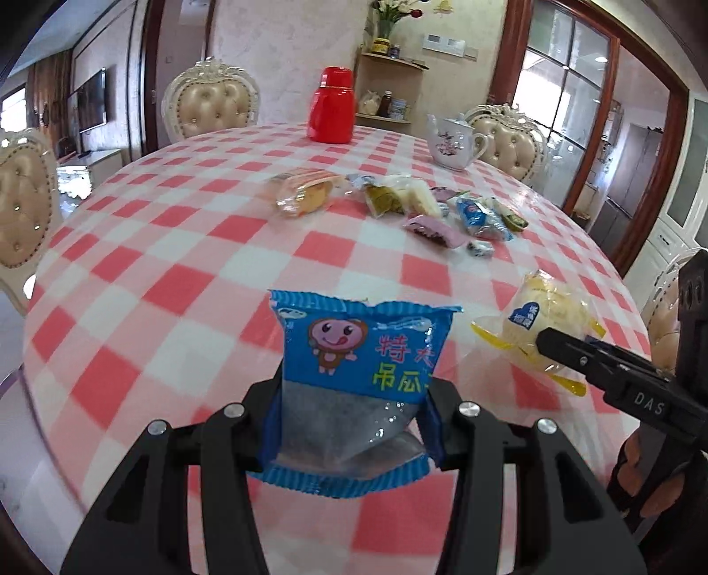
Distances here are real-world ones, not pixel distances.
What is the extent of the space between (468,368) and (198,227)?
330 millimetres

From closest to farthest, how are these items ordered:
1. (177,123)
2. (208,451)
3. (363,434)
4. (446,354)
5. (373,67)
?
(208,451), (363,434), (446,354), (177,123), (373,67)

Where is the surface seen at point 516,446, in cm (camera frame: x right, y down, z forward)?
(4.8, 4.6, 6.0)

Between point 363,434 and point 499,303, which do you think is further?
point 499,303

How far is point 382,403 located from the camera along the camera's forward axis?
0.283 feet

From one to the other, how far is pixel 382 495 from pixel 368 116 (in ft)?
5.08

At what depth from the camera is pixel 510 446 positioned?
2.40 inches

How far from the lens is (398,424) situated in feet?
0.28

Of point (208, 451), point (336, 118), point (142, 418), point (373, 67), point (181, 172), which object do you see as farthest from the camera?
point (373, 67)

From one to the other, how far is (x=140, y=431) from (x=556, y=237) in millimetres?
728

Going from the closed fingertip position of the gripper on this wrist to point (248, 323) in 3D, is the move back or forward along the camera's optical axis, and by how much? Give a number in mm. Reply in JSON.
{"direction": "forward", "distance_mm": 71}

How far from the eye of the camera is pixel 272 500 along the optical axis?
0.366 feet

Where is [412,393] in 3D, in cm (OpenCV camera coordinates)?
(2.0, 3.5, 8.7)

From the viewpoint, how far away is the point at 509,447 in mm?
61

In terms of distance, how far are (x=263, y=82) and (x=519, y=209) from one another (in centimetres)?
150.5

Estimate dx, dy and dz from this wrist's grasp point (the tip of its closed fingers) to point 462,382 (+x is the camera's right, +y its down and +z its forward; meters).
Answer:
(0.084, 0.035, 0.059)

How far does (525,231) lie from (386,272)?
14.47 inches

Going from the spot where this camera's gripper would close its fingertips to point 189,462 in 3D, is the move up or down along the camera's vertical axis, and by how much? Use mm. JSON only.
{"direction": "down", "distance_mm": 19}

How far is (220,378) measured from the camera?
162 millimetres

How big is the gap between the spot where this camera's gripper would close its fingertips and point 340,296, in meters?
0.12

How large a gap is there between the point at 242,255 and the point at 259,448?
0.758 feet

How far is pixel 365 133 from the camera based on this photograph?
88.7cm

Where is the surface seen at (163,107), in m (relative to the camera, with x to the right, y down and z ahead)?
(-0.858, -0.831, 0.792)

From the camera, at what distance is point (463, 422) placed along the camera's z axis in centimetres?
7.1

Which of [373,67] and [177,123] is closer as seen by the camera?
[177,123]

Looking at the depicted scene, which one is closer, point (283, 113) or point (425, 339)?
point (425, 339)

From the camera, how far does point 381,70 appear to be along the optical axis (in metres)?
1.17
